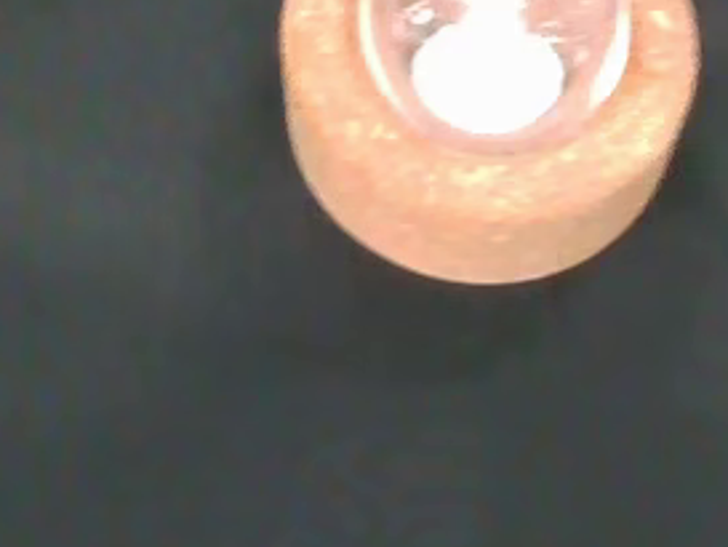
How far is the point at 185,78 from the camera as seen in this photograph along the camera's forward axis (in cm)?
33.3

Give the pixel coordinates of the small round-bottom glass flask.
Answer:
(489, 4)

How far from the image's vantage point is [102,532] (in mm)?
296

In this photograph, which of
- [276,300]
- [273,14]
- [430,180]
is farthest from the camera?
[273,14]

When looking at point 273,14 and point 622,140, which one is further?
point 273,14

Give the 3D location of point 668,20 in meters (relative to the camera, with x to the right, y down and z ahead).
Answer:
(0.058, -0.048, 0.309)

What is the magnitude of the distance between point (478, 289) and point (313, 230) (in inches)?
1.36

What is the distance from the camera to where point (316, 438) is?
0.998 feet

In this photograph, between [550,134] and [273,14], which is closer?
[550,134]

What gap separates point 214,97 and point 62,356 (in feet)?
0.203

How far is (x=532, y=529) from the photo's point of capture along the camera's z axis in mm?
299

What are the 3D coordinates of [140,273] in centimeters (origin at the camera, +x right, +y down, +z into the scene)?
(-4.3, 0.0, 31.6)

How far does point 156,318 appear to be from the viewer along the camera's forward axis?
1.025 feet

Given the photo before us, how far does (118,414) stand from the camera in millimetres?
305

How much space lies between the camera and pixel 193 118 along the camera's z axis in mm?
329

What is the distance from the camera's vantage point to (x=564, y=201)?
29.5cm

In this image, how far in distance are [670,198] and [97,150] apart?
0.375 ft

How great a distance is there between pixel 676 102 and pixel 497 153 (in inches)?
1.39
